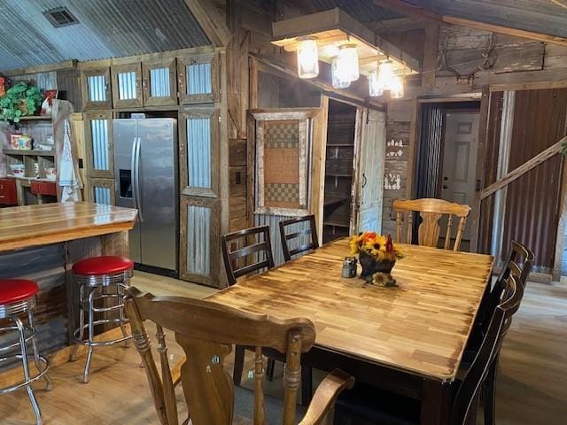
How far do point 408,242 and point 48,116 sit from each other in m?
4.72

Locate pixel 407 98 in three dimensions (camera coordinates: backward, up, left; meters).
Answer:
(-5.55, 1.53, -1.66)

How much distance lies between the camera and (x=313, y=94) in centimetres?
608

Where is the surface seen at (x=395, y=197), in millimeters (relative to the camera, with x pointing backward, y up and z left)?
(-5887, 208, -1596)

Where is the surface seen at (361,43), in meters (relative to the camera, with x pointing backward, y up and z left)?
(-2.55, 1.04, -0.48)

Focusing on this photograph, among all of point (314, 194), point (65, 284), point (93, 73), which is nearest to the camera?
point (65, 284)

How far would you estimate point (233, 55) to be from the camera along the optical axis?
4004mm

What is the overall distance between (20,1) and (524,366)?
5.75 m

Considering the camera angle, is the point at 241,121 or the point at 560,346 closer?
the point at 560,346

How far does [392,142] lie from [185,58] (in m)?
3.04

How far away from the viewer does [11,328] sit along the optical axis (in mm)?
2406

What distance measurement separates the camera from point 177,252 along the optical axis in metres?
4.55

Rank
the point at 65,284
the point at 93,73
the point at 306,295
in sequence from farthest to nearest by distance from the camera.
the point at 93,73
the point at 65,284
the point at 306,295

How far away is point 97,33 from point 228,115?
1750 mm

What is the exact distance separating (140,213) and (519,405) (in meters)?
3.87

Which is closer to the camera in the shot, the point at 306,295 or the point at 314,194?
the point at 306,295

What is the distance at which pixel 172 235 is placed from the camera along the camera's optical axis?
4539mm

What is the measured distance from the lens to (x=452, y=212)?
3137mm

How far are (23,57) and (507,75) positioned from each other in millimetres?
6022

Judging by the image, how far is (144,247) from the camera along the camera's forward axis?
475 cm

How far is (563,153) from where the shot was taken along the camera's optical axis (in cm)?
407

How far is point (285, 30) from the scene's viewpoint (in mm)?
2379

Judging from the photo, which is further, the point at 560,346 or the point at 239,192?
the point at 239,192
